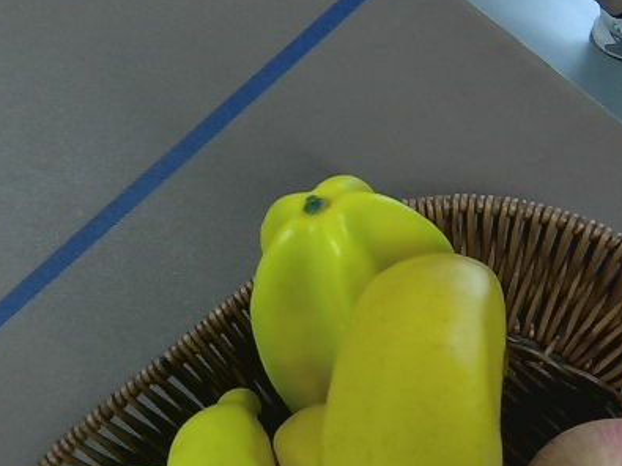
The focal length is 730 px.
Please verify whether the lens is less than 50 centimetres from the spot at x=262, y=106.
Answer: Yes
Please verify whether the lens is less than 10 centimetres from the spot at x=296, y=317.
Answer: No
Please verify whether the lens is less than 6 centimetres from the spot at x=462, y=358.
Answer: No
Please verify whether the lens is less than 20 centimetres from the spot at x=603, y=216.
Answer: No
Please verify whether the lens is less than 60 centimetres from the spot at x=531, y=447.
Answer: Yes
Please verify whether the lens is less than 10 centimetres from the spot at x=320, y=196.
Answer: No
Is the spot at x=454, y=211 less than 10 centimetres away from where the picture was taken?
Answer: No
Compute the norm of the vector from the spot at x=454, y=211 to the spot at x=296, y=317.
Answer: 8.5 centimetres
